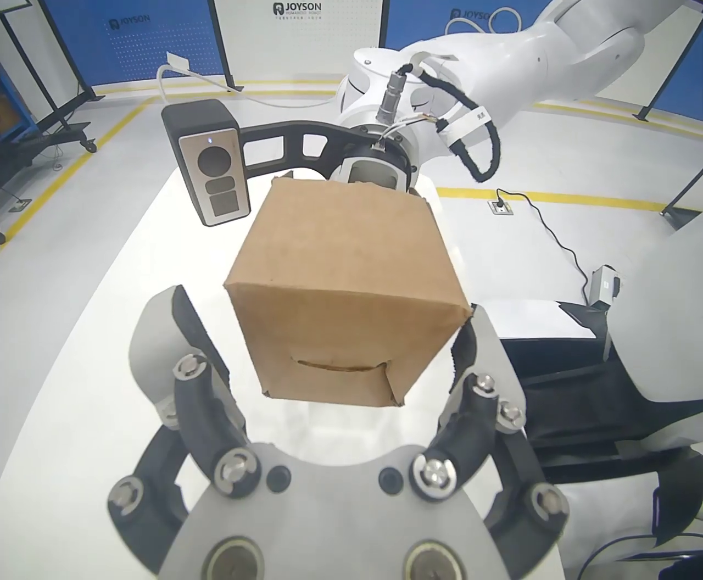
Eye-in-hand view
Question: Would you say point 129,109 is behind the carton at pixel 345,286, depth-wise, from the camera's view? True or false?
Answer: True

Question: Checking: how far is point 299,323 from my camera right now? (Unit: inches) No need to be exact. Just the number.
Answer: 4

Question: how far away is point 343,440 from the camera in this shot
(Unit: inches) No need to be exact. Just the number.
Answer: 11

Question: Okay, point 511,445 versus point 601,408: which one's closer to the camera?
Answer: point 511,445

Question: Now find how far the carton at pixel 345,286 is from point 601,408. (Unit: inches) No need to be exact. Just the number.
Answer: 31

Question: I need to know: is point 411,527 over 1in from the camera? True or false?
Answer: True

